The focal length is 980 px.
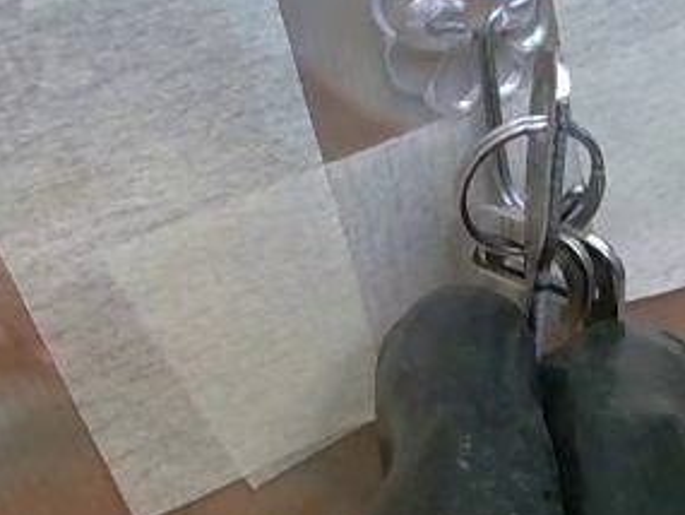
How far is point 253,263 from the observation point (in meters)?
0.111

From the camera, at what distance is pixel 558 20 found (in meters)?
0.118

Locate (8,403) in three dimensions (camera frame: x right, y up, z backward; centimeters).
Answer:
(-3.4, -1.5, -10.4)

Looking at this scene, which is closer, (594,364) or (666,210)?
(594,364)

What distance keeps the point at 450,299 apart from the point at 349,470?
0.028 m

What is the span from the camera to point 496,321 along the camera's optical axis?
0.105 metres

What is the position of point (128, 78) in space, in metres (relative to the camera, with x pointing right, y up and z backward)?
(-0.020, 0.017, -0.099)

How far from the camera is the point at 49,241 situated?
0.331 feet

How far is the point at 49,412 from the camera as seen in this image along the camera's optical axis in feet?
0.348

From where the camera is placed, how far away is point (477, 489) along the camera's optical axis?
68 mm

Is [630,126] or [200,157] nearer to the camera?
[200,157]

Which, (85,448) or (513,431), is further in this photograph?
(85,448)

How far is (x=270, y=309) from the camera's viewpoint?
0.371ft

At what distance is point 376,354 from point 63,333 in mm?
37

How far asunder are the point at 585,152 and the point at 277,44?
4.2cm

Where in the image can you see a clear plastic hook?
[457, 3]

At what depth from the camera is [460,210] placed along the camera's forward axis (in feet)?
0.392
